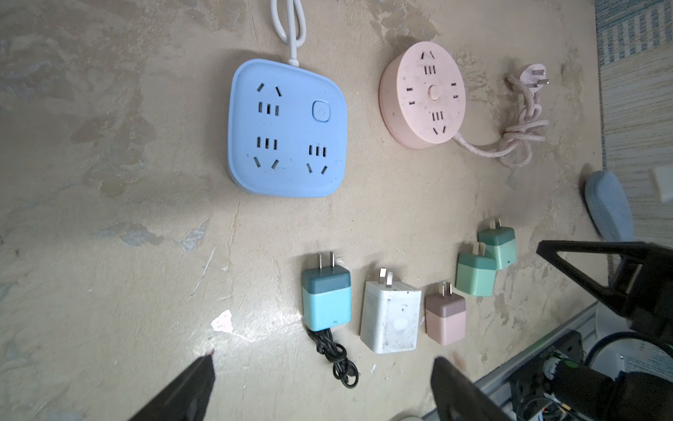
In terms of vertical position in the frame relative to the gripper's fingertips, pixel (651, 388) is further down.
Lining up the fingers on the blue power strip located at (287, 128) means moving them 1 inch left and 2 inches up.
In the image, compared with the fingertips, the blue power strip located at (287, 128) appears higher.
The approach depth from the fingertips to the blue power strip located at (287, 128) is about 5 inches.
